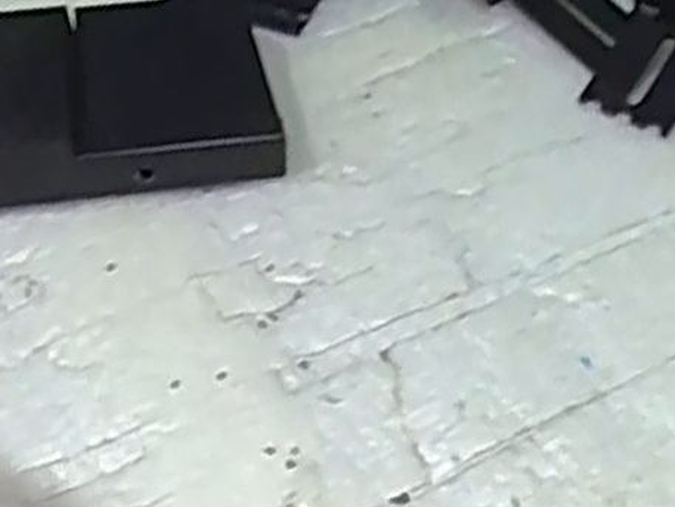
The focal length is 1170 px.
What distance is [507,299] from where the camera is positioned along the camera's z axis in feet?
1.141

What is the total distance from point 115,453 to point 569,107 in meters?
0.194

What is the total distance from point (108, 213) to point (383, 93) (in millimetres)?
106

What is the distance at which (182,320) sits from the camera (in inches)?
13.43

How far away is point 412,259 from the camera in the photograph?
35.7 cm

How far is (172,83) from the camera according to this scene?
0.379 meters

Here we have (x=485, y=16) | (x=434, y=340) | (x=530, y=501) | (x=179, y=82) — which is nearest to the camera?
(x=530, y=501)

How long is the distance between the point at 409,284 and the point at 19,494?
12.4cm

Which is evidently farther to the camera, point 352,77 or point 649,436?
point 352,77

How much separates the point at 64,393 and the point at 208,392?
4.0 cm

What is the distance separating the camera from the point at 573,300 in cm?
34.7

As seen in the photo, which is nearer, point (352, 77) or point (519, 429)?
point (519, 429)

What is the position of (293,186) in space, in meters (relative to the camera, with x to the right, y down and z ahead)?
(-0.014, -0.021, 0.375)

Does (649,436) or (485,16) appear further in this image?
(485,16)

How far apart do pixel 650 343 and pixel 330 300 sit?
0.308 ft

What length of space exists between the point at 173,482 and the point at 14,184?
113 mm

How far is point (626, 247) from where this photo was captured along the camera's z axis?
14.23 inches

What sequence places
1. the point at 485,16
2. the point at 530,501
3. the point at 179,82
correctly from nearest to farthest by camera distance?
1. the point at 530,501
2. the point at 179,82
3. the point at 485,16

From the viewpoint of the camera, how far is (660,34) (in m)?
0.419

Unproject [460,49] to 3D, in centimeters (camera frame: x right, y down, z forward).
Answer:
(4.5, -7.5, 42.3)

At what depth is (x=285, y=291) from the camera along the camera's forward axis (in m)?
0.350

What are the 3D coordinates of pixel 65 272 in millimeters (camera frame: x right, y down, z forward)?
(-82, 6, 353)

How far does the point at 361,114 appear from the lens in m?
0.400
